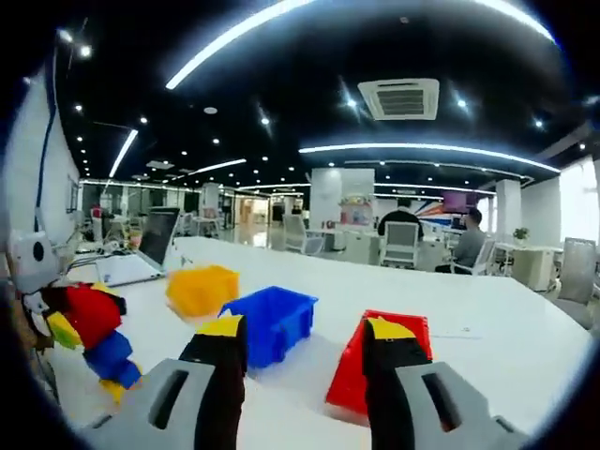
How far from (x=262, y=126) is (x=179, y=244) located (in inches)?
114.67

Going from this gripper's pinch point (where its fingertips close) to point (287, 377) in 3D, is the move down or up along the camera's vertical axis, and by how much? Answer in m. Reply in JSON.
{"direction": "down", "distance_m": 0.166}

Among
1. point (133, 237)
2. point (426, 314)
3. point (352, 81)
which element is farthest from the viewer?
point (352, 81)

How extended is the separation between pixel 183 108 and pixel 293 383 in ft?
12.190

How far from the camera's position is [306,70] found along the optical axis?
6.032 feet

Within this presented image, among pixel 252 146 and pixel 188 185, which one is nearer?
pixel 252 146

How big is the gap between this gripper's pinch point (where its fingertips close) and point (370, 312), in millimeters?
219

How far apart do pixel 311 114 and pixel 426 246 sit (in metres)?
2.712

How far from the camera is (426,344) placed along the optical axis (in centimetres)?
18.9

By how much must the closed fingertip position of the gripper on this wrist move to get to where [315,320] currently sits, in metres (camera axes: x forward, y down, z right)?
(0.287, 0.157, 0.015)

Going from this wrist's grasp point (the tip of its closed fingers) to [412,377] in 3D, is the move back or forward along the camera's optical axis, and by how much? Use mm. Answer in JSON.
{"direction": "back", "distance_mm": 82}

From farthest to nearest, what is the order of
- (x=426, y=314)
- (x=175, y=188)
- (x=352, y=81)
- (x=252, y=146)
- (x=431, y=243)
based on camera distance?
(x=175, y=188), (x=252, y=146), (x=431, y=243), (x=352, y=81), (x=426, y=314)

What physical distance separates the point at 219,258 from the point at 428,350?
3.136 feet

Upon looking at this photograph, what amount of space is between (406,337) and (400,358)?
0.71 inches

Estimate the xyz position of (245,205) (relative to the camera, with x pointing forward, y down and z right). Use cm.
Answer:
(499.4, -55.2, -153.5)

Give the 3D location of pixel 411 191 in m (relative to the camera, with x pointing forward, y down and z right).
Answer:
(4.881, -0.982, 2.984)

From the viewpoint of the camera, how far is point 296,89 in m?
2.236

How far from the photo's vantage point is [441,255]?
7.902ft

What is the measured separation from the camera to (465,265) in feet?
5.407

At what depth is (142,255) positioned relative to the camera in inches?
25.25

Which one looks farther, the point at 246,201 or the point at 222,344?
the point at 246,201

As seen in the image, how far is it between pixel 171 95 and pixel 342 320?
344.4cm

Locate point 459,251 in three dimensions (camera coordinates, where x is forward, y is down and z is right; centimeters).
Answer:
(176.6, 28.9, 181.6)

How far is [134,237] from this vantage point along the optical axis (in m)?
0.833

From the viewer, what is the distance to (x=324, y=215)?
472.1 centimetres

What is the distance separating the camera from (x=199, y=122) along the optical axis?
2.946m
